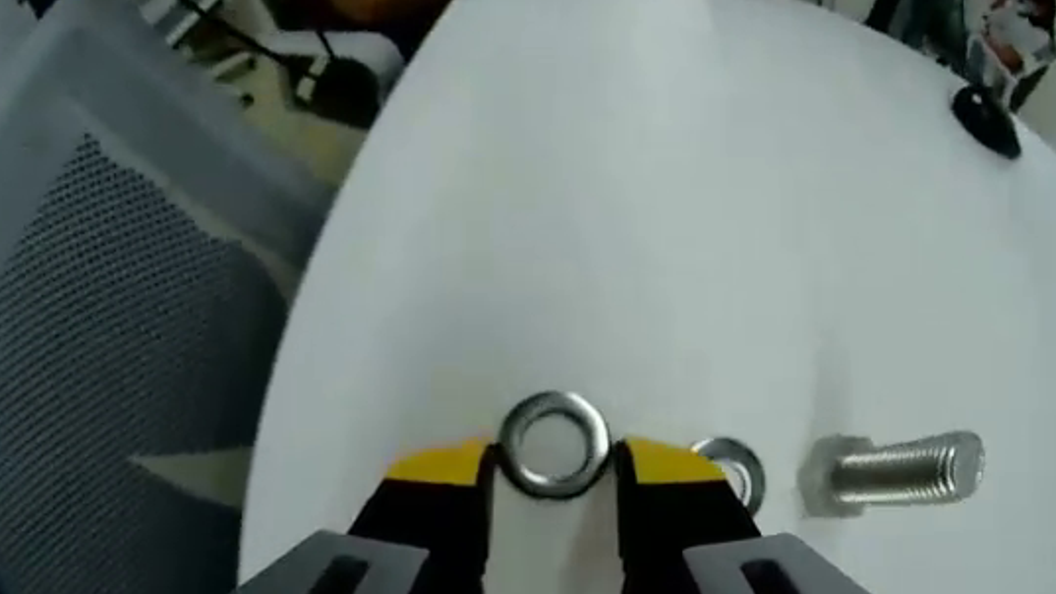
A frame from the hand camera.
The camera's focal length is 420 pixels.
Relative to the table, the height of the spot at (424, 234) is 0.0 inches.
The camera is 5.4 inches above the table.
